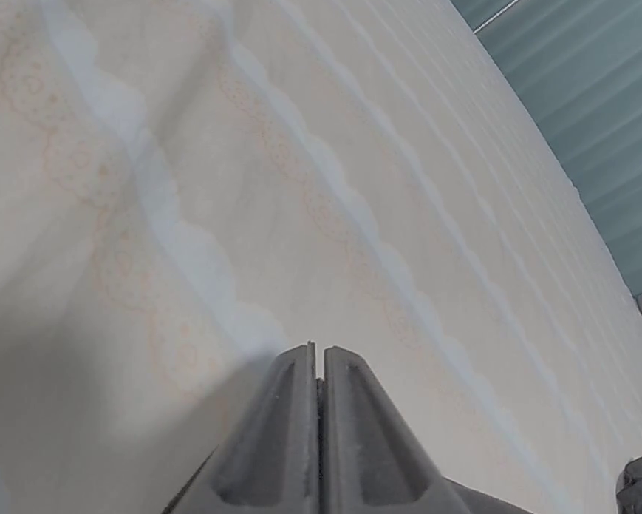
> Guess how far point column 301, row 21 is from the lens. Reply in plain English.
20.8 centimeters or so.
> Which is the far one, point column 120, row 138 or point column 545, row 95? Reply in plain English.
Point column 545, row 95 is farther.
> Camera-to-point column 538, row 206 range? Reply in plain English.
Estimated at 47.7 centimeters.
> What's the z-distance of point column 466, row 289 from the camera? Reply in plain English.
The depth is 22.4 centimeters.
